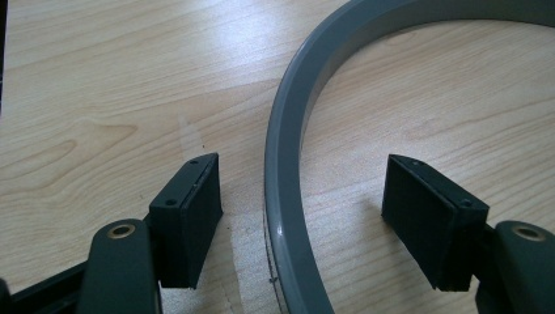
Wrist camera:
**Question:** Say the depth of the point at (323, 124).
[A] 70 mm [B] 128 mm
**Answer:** B

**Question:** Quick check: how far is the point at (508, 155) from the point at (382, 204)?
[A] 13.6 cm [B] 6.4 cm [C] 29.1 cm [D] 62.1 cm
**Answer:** B

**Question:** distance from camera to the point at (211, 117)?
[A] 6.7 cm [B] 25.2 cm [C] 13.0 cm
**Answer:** C

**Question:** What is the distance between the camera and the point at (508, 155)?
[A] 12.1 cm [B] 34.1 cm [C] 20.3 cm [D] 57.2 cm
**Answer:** A

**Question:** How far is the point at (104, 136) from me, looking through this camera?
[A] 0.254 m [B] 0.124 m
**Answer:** B

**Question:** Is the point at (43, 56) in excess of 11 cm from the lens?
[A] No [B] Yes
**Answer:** B

